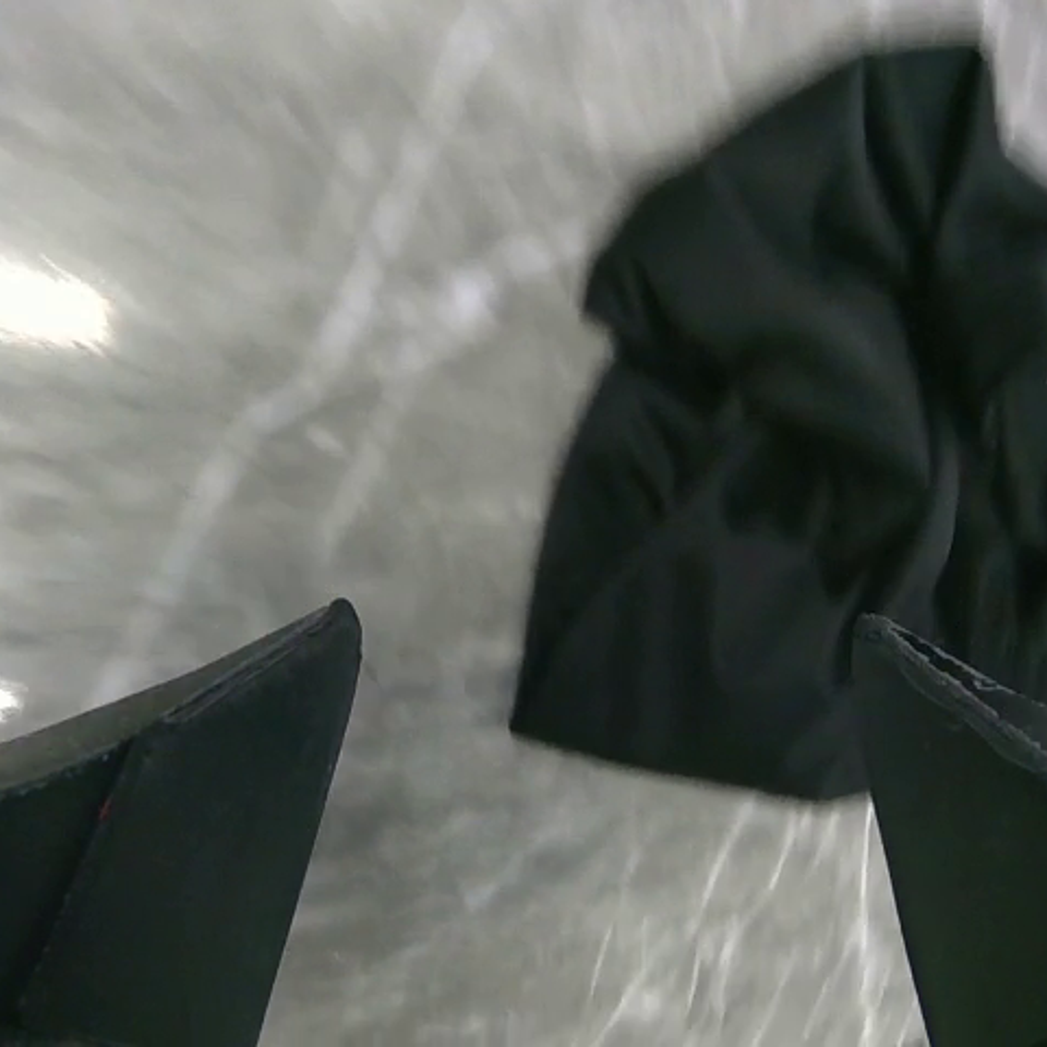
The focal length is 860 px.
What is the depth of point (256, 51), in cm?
20.0
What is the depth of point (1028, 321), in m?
0.253
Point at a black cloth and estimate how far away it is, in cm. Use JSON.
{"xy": [825, 435], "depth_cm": 24.9}
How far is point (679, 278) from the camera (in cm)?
23.1
